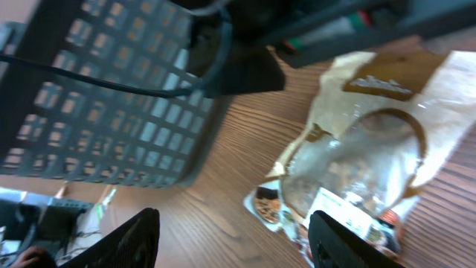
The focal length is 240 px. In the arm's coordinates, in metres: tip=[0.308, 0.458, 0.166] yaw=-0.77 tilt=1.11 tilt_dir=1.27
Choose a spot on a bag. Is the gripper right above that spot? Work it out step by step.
Bag: pixel (357, 155)
Where the gripper would land: (371, 243)
Error right in the image: about 0.011 m (as if seen from straight overhead; perspective puts the point's pixel left of the landing spot)
Error up in the image: about 0.072 m
Image right, in the arm's axes = (cos(yaw), sin(yaw)) = (cos(-0.77), sin(-0.77)) = (0.718, -0.696)
Image up, in the arm's axes = (-sin(yaw), cos(yaw)) = (0.696, 0.718)
Move = error right * image right + error up * image up = 0.011 * (0.718, -0.696) + 0.072 * (0.696, 0.718) = (0.058, 0.044) m
Target = tip + move = (0.308, 0.458) + (0.058, 0.044) = (0.366, 0.502) m
Length of the move = sqrt(0.058^2 + 0.044^2) = 0.073 m
Lined up (within 0.02 m)? 0.073 >= 0.02, so no
